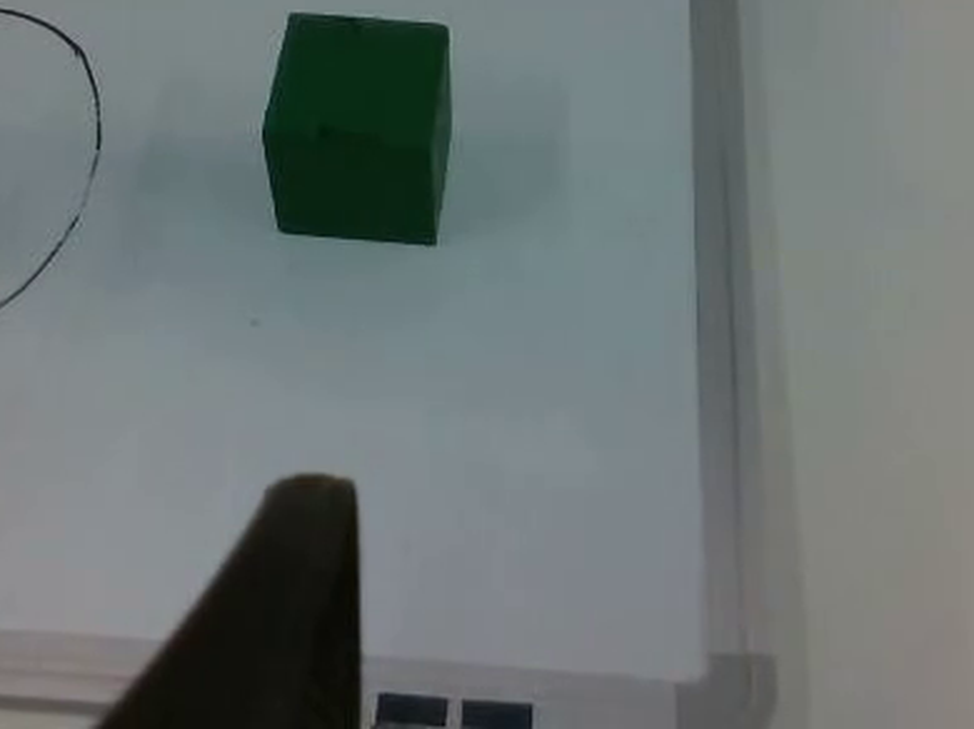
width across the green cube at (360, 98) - 53 mm
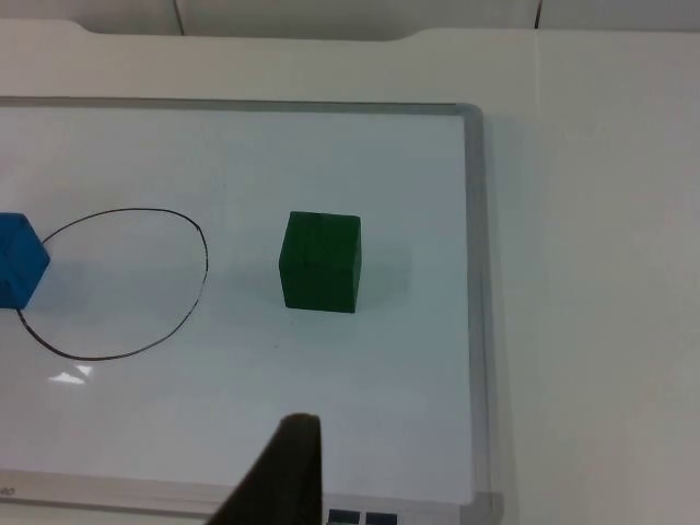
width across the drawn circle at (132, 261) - 124 mm
